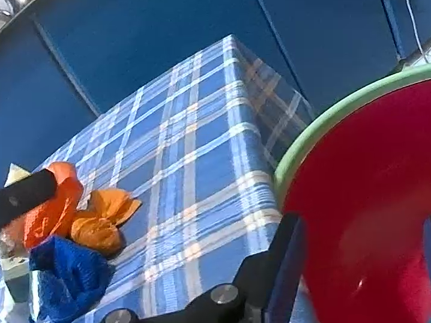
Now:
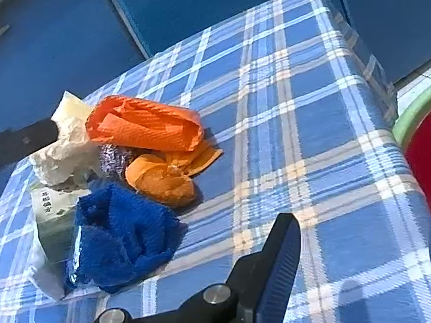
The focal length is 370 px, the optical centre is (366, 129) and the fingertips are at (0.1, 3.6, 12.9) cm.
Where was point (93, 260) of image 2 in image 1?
[45, 299]
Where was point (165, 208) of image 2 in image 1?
[95, 252]
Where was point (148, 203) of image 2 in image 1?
[82, 249]
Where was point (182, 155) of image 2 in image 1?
[109, 208]
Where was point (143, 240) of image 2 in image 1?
[80, 279]
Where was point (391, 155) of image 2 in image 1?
[259, 193]
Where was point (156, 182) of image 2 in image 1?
[90, 236]
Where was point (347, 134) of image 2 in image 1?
[230, 177]
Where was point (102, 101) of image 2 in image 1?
[44, 168]
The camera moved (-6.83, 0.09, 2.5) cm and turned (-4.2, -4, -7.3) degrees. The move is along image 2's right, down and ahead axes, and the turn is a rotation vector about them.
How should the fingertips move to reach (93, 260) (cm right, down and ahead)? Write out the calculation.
Match in image 1: (45, 299)
Lens distortion: too large to triangulate
Depth by eye ≈ 16.4 cm
Right of the camera ≈ -16.2 cm
Down from the camera ≈ 7.8 cm
Offset = (right, down, depth) - fingertips = (-16.2, 7.8, 16.4) - (0.1, 3.6, 12.9) = (-16.3, 4.2, 3.5) cm
Would the fingertips close on that exact spot? no
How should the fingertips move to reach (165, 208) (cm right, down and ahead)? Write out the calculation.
Match in image 1: (95, 252)
Lens distortion: too large to triangulate
Depth by eye ≈ 19.3 cm
Right of the camera ≈ -12.0 cm
Down from the camera ≈ 4.7 cm
Offset = (right, down, depth) - fingertips = (-12.0, 4.7, 19.3) - (0.1, 3.6, 12.9) = (-12.1, 1.1, 6.4) cm
Would the fingertips close on that exact spot? no
